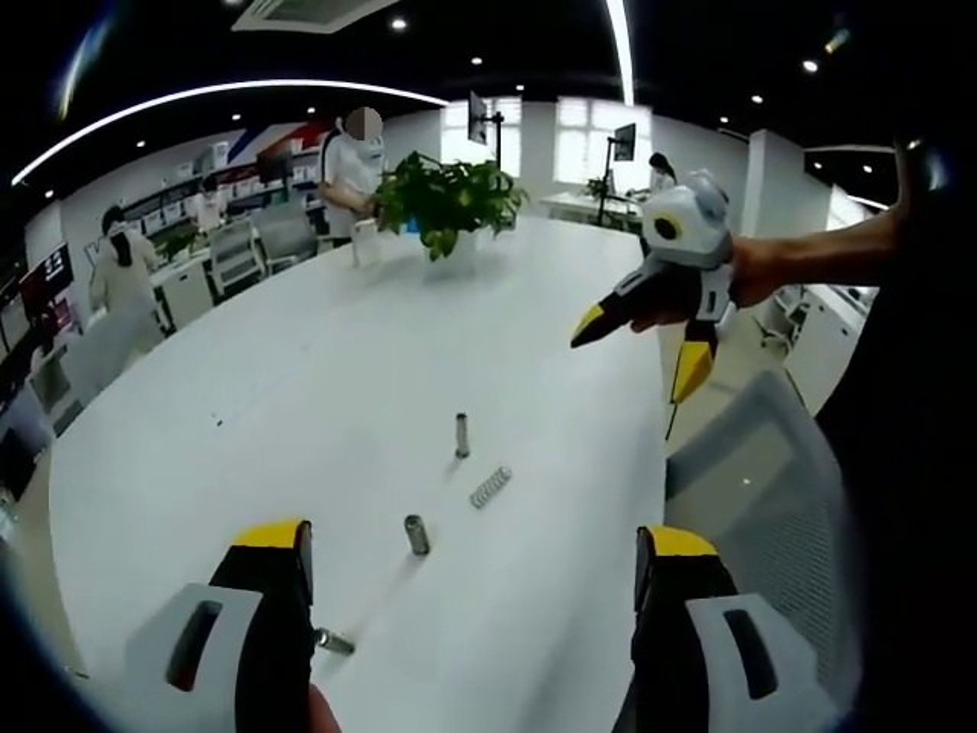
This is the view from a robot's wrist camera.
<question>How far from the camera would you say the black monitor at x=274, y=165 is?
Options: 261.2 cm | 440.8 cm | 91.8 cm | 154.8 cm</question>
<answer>261.2 cm</answer>
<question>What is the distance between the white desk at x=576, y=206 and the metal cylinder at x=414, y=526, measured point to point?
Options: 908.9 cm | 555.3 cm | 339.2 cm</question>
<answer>339.2 cm</answer>
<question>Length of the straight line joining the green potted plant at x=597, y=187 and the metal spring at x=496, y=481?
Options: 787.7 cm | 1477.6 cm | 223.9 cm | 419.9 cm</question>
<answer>419.9 cm</answer>
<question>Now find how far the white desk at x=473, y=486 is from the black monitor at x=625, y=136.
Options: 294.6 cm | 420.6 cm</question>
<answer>294.6 cm</answer>
